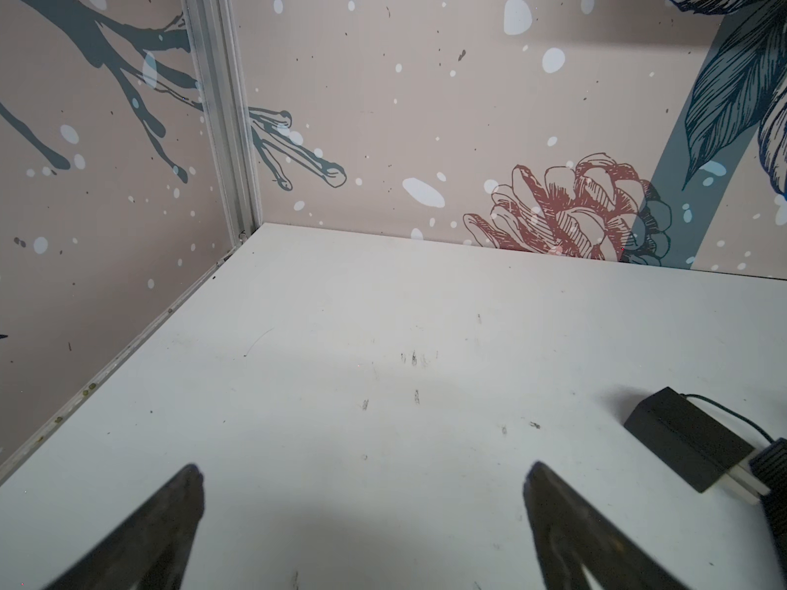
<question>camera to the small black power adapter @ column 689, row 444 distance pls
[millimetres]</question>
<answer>roughly 204 millimeters</answer>
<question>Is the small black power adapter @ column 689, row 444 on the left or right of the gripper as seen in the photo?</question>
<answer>right</answer>
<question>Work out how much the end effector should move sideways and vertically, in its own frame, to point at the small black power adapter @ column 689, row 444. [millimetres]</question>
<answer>right: 203 millimeters, down: 84 millimeters</answer>
